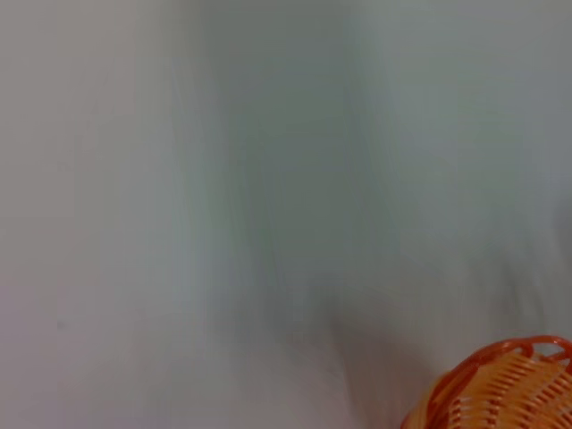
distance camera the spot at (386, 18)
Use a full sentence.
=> From the viewpoint of this photo, the spot at (386, 18) is 30.6 cm away.
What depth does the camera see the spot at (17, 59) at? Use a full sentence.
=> From the viewpoint of this photo, the spot at (17, 59) is 21.6 cm away.
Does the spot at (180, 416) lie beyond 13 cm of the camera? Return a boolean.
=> true
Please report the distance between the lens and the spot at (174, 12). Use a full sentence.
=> From the look of it, the spot at (174, 12) is 24.5 cm from the camera.
